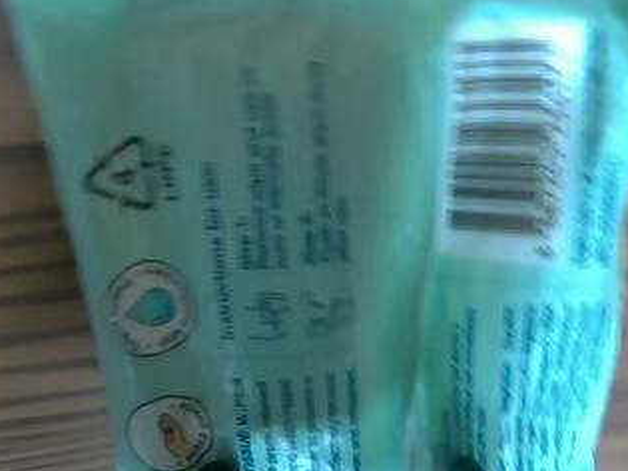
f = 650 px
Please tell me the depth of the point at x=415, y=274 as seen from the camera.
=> 3.3 in
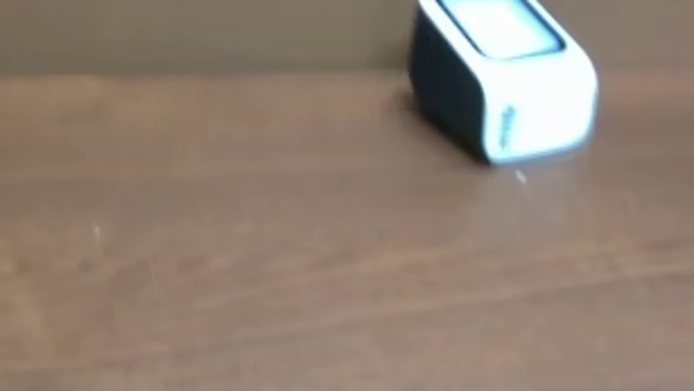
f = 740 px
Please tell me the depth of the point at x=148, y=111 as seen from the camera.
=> 21.2 in
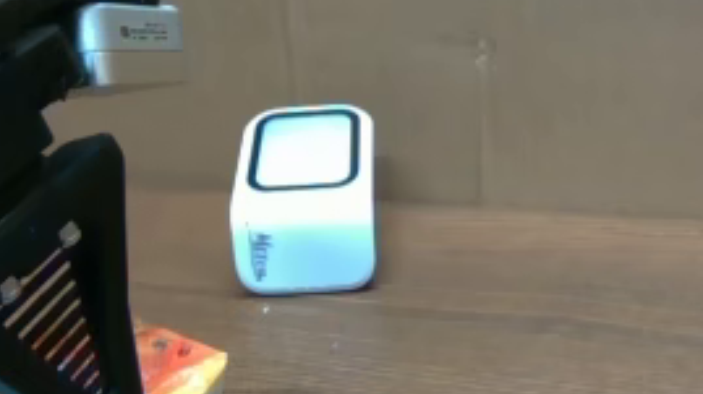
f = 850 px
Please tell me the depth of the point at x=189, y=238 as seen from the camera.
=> 25.1 in
